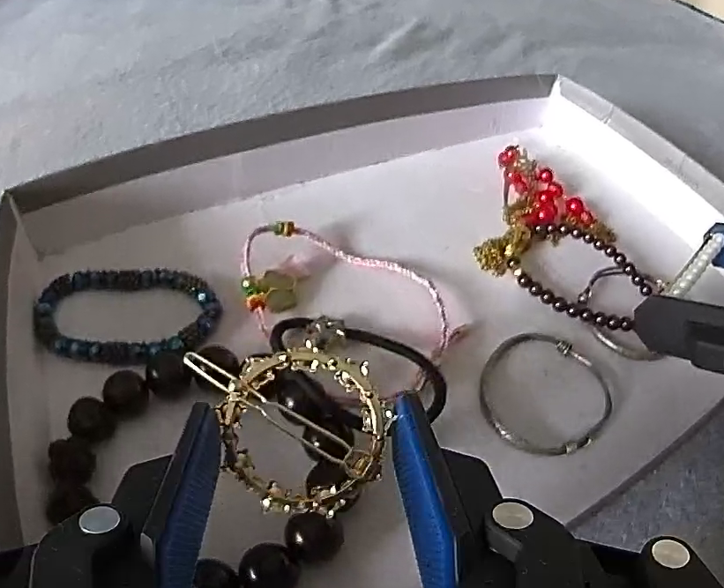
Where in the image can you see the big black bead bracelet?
(257,569)

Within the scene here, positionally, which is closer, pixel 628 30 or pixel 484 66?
pixel 484 66

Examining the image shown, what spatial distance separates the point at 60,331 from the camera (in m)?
0.175

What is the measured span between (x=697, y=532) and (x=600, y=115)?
0.217m

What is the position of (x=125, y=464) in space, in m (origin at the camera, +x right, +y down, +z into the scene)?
(-0.068, 0.050, 0.142)

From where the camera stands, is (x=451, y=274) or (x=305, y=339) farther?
(x=451, y=274)

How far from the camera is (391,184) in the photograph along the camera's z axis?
0.249 meters

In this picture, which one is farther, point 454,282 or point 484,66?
point 484,66

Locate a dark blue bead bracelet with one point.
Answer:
(125, 313)

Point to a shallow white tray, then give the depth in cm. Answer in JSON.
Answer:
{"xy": [266, 167], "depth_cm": 23.3}

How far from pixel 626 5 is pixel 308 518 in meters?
0.815

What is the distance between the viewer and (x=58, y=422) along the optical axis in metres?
0.148

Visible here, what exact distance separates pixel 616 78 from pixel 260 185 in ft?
1.152

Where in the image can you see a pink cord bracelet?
(346, 264)

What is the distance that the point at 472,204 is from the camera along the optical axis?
0.798 feet

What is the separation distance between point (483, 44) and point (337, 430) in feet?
1.325

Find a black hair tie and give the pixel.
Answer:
[399,353]

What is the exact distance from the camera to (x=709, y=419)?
0.166m

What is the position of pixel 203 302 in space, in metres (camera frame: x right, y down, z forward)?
(-0.056, 0.003, 0.187)

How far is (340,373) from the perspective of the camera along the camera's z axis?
0.134 m

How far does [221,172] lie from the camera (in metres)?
0.224

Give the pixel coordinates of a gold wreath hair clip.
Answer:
(310, 467)

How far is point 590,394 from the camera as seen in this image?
0.173 m
